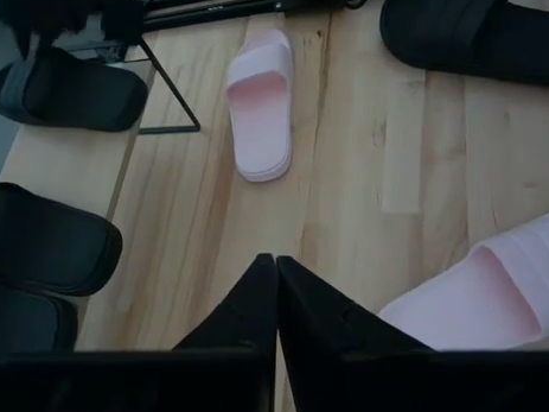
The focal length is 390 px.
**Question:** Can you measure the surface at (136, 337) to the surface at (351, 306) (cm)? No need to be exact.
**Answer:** ~50 cm

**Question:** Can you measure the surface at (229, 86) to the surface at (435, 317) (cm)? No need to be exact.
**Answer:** ~39 cm

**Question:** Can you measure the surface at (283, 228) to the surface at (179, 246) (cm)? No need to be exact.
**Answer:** ~15 cm

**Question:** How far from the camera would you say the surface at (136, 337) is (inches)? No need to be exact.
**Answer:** ~20 in

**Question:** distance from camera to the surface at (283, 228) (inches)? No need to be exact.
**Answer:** ~20 in

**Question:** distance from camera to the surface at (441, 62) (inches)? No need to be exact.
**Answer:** ~20 in

